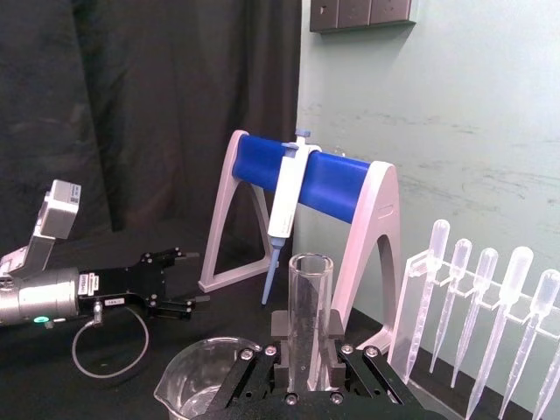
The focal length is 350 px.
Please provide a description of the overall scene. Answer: The photo shows a laboratory-style workspace with a dark work surface, a black curtain behind it and a pale wall to the right. A gripper at the bottom holds a clear cylindrical vessel near a glass beaker, while another robotic arm is visible on the left. A micropipette hangs on a blue and white stand, and several plastic droppers stand in a rack on the right.
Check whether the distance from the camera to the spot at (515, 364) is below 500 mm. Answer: yes
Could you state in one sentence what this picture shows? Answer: The picture shows robotic grippers working among laboratory equipment, including a clear cylindrical vessel, a beaker, a micropipette on a stand and a rack of plastic droppers.
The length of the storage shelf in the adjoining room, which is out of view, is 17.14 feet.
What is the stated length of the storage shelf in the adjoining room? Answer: 17.14 feet.
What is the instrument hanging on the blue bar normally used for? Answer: Measuring and transferring small liquid volumes.
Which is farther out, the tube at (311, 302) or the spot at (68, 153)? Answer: spot at (68, 153)
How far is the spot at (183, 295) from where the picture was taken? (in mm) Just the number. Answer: 603
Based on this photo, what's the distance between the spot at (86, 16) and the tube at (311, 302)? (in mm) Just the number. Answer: 760
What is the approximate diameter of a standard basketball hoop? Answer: A standard basketball hoop has an inner diameter of about 18 inches, or roughly 46 centimetres.
